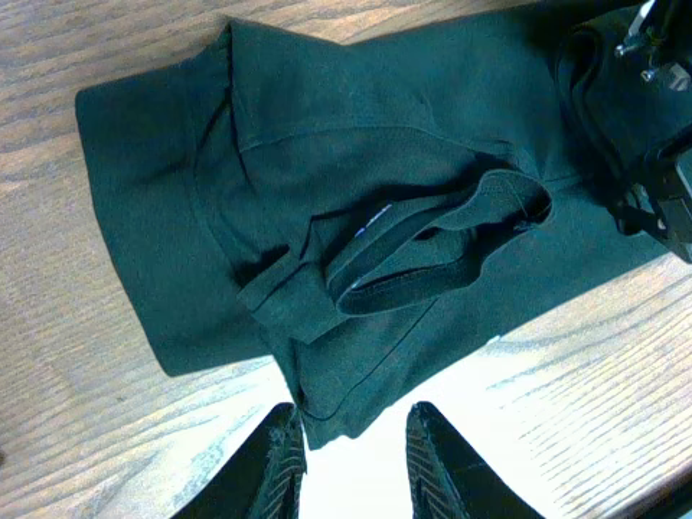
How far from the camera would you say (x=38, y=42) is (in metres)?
0.286

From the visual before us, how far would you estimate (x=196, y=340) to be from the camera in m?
0.281

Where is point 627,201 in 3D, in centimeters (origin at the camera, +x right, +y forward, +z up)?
(17.7, 28.9, 3.7)

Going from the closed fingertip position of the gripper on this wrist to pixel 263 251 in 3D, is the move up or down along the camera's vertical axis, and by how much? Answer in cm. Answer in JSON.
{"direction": "up", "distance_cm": 3.9}

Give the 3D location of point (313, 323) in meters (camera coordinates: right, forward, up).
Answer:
(-0.018, 0.269, -0.037)

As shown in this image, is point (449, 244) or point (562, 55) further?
point (562, 55)

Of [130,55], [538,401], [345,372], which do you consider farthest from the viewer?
[538,401]

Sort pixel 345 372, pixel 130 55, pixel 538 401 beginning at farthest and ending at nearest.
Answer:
pixel 538 401 > pixel 130 55 > pixel 345 372

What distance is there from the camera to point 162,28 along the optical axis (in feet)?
0.965

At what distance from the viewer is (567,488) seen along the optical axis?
315mm

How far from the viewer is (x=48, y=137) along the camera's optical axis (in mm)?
285

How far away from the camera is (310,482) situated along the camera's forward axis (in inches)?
11.62

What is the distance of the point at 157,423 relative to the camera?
0.286 metres

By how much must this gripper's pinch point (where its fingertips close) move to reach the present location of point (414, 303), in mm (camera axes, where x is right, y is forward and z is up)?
(39, 180, 8)

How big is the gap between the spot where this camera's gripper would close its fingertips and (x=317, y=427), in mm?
186

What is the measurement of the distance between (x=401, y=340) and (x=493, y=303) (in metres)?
0.067

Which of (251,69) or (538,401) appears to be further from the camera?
(538,401)

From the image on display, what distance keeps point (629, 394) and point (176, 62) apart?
1.234 ft

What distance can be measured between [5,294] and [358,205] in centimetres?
21.7

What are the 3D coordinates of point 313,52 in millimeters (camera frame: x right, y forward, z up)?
(-19, 276, 122)

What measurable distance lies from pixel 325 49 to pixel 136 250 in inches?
6.47

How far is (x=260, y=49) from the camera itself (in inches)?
10.74

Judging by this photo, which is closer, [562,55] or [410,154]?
[410,154]

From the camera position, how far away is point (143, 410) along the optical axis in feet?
0.936

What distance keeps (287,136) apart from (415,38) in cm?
11.5

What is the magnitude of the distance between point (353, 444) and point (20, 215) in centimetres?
24.7

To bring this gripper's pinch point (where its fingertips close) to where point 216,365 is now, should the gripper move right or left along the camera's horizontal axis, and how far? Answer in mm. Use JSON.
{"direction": "left", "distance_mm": 78}
